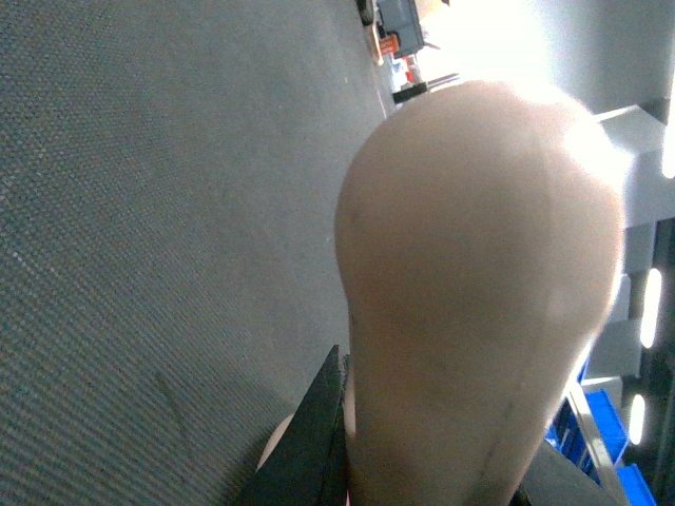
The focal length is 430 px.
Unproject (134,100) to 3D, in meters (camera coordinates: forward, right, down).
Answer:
(0.185, -0.093, -0.071)

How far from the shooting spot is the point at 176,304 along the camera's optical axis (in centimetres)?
17.4

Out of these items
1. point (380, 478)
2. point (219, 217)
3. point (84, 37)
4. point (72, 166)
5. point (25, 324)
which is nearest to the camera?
point (380, 478)

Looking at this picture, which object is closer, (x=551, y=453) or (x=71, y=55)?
(x=551, y=453)

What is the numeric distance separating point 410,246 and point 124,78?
0.19 m

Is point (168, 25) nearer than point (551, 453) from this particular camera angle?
No

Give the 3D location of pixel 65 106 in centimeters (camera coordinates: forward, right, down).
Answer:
(14.7, -9.8, -5.4)

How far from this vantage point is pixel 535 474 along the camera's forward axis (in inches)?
2.45

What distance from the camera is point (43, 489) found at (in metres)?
0.11

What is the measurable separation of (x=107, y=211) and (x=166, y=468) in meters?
0.09

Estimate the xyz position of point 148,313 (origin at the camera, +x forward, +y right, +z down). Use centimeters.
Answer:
(15.7, -7.4, 1.9)

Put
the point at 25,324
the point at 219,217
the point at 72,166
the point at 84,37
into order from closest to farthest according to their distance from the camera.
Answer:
the point at 25,324 < the point at 72,166 < the point at 84,37 < the point at 219,217

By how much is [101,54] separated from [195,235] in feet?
0.27

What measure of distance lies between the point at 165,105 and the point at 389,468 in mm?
202

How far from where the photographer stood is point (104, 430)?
12.9 centimetres

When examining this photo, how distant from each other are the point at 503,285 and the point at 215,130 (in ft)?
0.77

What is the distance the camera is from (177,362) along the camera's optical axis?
0.544 ft

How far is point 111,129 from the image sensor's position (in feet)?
0.54

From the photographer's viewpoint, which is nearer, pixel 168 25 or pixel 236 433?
pixel 236 433

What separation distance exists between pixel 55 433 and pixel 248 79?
0.27 m

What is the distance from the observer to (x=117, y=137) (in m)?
0.17

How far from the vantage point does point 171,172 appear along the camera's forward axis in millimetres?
195

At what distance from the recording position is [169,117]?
0.21 m
